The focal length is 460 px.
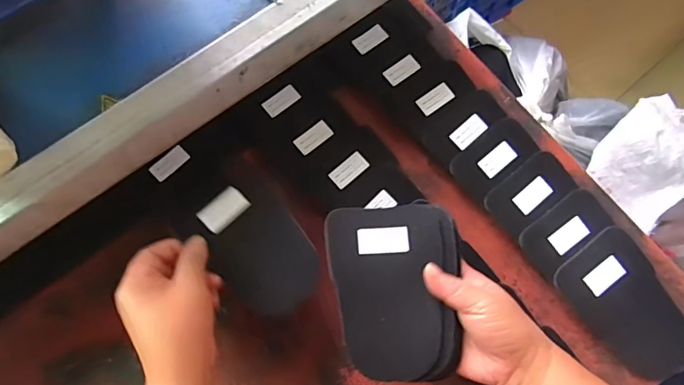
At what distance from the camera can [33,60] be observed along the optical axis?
0.386 m

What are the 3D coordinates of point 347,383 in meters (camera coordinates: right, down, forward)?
(0.005, 0.180, 0.436)

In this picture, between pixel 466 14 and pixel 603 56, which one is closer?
pixel 466 14

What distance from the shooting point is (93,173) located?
38.3 centimetres

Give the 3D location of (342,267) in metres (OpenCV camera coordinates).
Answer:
(0.001, 0.062, 0.381)

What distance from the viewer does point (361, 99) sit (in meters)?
0.506

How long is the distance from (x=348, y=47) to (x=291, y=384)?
0.363 meters

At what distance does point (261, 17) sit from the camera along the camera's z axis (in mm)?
391

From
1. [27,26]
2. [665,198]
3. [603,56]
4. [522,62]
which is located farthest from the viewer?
[603,56]

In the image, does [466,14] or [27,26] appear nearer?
[27,26]

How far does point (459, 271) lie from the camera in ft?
1.261

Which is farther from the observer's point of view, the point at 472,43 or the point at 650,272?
the point at 472,43

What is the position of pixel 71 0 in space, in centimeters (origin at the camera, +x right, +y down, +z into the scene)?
(-23.9, -17.0, 40.7)

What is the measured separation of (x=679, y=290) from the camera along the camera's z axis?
1.496 ft

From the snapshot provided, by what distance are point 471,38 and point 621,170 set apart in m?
0.431

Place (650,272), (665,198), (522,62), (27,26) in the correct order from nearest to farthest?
(27,26) < (650,272) < (665,198) < (522,62)

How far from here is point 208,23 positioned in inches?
15.72

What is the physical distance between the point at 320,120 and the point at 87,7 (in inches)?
9.33

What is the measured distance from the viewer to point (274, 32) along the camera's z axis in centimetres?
39.7

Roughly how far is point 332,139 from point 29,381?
1.198ft

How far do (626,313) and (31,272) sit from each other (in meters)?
0.584

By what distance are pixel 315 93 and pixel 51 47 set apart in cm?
24.7

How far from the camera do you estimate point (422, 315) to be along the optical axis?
1.216 ft
